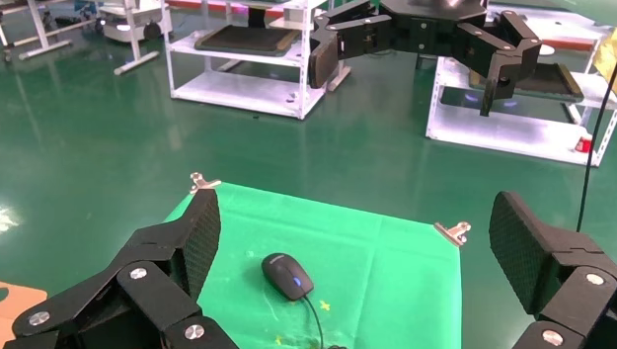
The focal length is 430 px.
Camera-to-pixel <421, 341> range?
0.632 meters
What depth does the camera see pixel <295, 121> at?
2.453 meters
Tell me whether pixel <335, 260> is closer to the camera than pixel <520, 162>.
yep
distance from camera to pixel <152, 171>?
2.029 meters
